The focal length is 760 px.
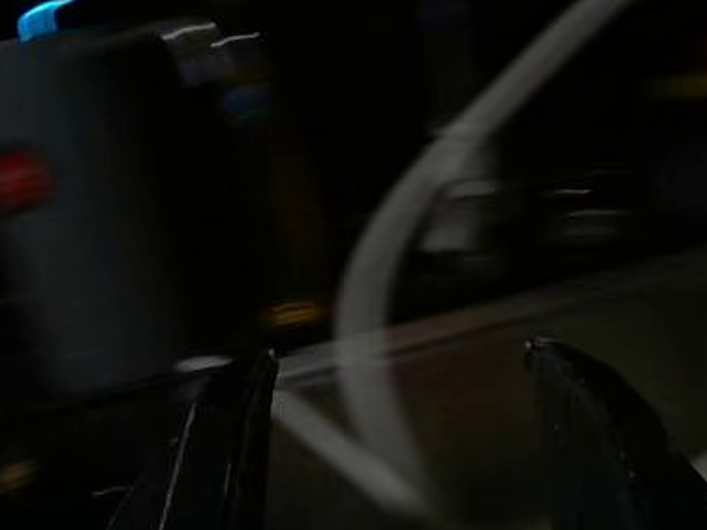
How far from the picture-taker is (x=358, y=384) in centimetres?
41.2

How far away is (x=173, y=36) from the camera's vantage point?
0.526 meters

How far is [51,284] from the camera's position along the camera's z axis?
499mm

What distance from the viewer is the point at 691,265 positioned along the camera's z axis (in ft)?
1.980

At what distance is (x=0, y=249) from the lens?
0.509m

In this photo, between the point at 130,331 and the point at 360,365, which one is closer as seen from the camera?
the point at 360,365

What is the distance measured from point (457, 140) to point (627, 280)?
0.207 m

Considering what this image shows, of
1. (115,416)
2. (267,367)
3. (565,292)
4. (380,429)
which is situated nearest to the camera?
(267,367)

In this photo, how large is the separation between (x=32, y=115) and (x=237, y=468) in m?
0.445

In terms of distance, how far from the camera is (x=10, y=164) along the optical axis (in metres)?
0.471

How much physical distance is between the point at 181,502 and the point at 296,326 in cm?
51.9

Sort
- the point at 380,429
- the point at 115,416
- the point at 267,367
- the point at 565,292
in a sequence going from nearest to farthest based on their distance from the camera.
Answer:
the point at 267,367, the point at 380,429, the point at 115,416, the point at 565,292

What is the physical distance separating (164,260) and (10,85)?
0.149m

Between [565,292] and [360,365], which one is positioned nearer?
[360,365]

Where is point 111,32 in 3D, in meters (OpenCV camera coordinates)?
(-0.149, -0.143, 0.463)

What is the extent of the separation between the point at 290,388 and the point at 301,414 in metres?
0.021

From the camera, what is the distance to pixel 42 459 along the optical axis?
0.448 metres

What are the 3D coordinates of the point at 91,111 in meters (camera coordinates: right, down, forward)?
(-0.165, -0.097, 0.474)

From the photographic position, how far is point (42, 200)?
1.567ft

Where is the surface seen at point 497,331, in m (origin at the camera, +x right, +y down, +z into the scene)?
(0.109, 0.050, 0.576)

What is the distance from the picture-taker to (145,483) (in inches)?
3.07

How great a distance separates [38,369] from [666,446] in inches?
22.97
